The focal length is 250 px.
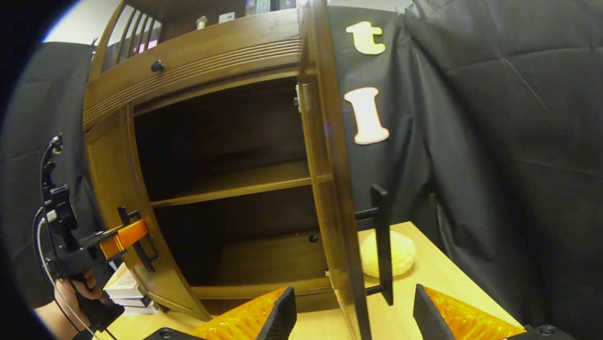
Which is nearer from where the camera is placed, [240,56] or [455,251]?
[240,56]

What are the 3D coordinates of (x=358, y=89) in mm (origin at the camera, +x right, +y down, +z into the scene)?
(256, -446, 1093)

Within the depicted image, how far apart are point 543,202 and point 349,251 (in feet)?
2.30

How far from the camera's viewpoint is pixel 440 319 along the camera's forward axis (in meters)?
0.08

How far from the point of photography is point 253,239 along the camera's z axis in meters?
0.81

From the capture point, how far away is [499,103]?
552 millimetres

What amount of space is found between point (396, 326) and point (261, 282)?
0.34 m

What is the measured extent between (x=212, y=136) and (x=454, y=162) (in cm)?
93.1

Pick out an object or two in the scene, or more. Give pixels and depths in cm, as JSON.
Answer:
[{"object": "bare shelf", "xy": [239, 184], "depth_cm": 47.1}, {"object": "shoe cabinet", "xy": [201, 75], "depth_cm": 38.6}]

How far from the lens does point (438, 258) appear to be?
1.976 ft

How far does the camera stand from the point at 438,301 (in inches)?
3.79

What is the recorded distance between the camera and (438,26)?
76.7 centimetres

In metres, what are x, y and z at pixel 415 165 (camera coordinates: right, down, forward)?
(0.557, -0.030, 1.099)

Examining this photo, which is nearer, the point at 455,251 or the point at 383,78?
the point at 455,251

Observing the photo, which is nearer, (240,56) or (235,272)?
(240,56)

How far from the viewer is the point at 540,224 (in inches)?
17.27

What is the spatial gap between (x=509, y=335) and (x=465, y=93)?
934mm

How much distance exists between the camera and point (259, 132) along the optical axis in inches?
28.87
